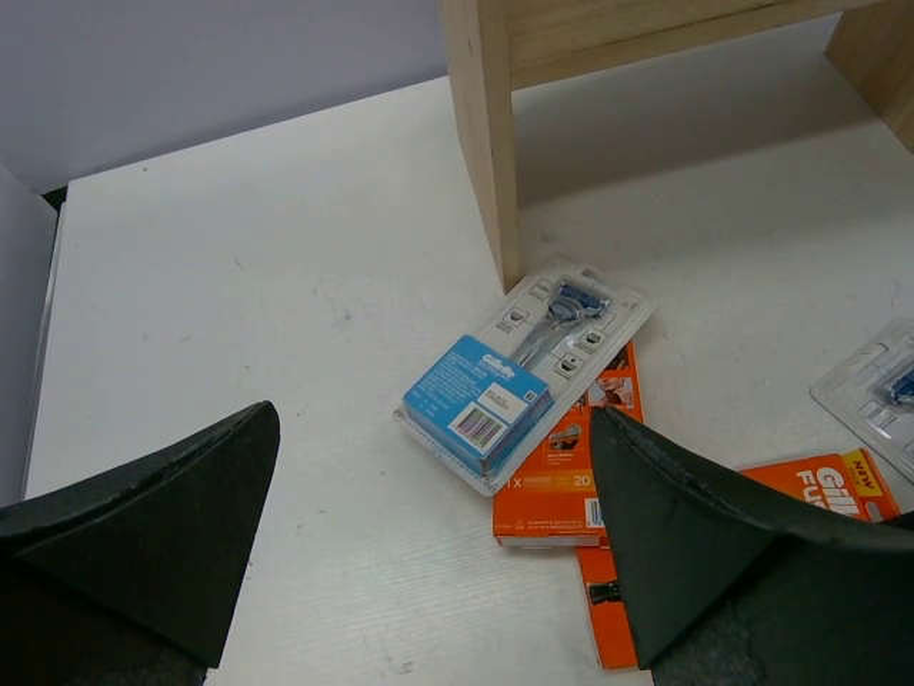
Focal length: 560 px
Question: Determine how far the end effector tips are from the orange box at (547, 508). Tell me briefly.
Answer: 8.7 inches, roughly.

